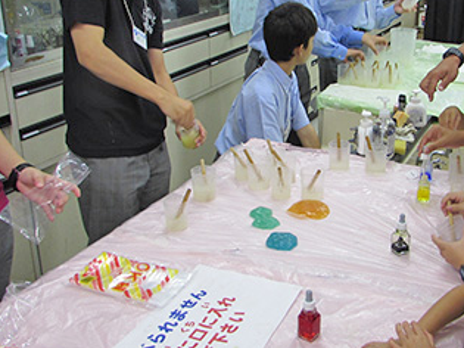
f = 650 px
[request] When you look at this photo, can you tell me which of the two, the man in black t-shirt @ <120, 61> or the plastic bag @ <127, 277>, is positioned farther away from the camera that took it? Use a full sentence.
[reply] Looking at the man in black t-shirt @ <120, 61> and the plastic bag @ <127, 277>, the one further back is the man in black t-shirt.
[request] How far is the plastic bottle @ <385, 127> from me, looking through this camera? Use a full sentence.
[reply] The plastic bottle @ <385, 127> appears at a camera distance of 2.16 meters.
[request] Is the surface at <201, 288> at a shallower depth than the surface at <53, 78>? Yes or no?
[reply] yes
[request] How far are the plastic bag @ <127, 277> and the surface at <133, 294> from each other? Use a full sentence.
[reply] The plastic bag @ <127, 277> and the surface at <133, 294> are 0.05 meters apart.
[request] What's the straight distance from the man in black t-shirt @ <120, 61> over to the plastic bottle @ <385, 127>? Use a full sentence.
[reply] A straight line from the man in black t-shirt @ <120, 61> to the plastic bottle @ <385, 127> would be 0.97 meters long.
[request] please estimate depth for the surface at <133, 294>
Use a full sentence.
[reply] The camera sees the surface at <133, 294> at a depth of 1.19 meters.
